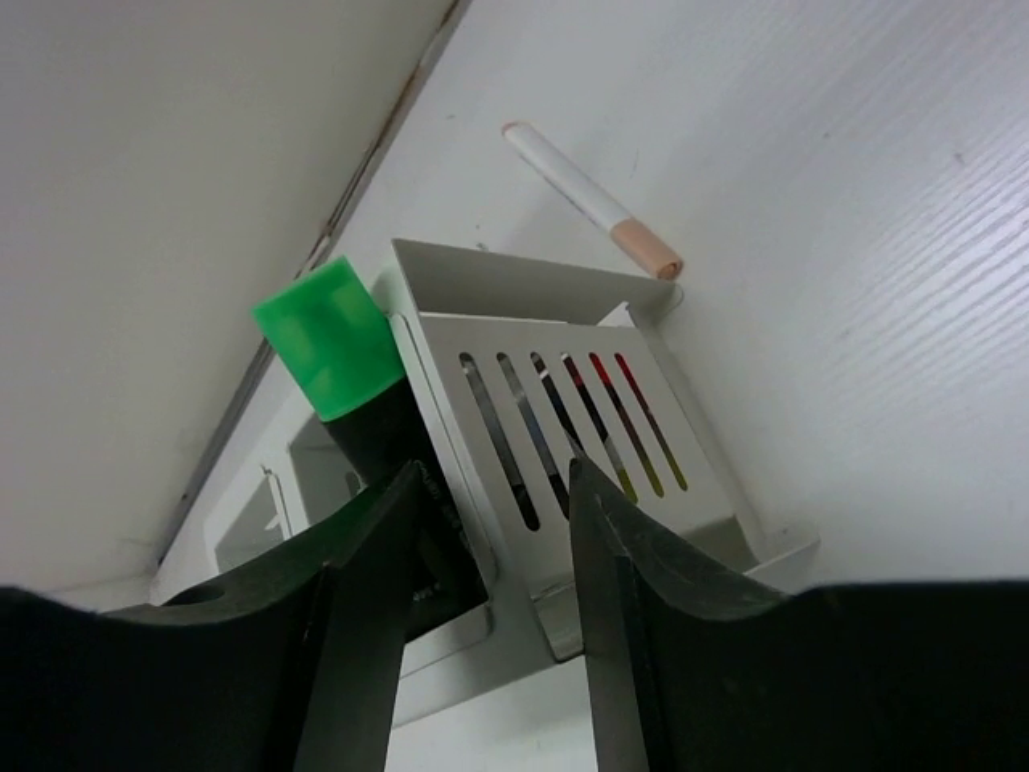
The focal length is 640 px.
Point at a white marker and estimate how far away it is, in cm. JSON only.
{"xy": [587, 197], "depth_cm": 27.7}
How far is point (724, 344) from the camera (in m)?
0.232
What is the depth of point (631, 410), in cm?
19.1
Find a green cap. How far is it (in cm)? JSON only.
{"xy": [327, 328], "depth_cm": 14.7}
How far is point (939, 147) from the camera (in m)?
0.181
